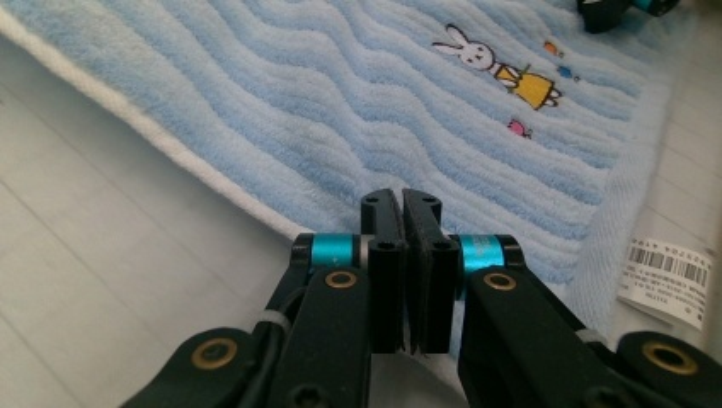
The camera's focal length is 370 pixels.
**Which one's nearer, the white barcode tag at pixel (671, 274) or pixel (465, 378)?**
Of the white barcode tag at pixel (671, 274) and pixel (465, 378), the camera is closer to pixel (465, 378).

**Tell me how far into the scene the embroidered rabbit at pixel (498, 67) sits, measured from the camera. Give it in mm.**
In camera coordinates, the embroidered rabbit at pixel (498, 67) has a depth of 169 mm.

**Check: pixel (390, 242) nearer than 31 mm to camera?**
no

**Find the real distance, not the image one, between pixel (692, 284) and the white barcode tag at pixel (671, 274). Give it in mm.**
The Euclidean distance from pixel (692, 284) to the white barcode tag at pixel (671, 274) measures 7 mm.

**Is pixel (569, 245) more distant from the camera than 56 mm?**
yes

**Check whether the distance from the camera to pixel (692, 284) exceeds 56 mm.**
yes

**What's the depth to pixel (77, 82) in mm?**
Measured from the camera, pixel (77, 82) is 122 mm away.

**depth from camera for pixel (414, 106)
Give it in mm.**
The camera is separated from pixel (414, 106) by 143 mm.

